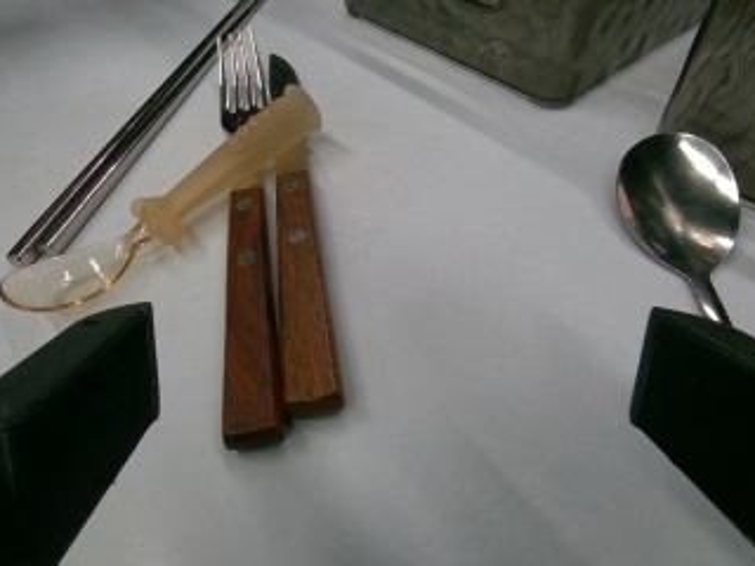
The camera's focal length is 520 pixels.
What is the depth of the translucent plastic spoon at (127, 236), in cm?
18.2
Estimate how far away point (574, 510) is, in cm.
11.8
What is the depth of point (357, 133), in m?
0.22
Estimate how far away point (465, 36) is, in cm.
23.2
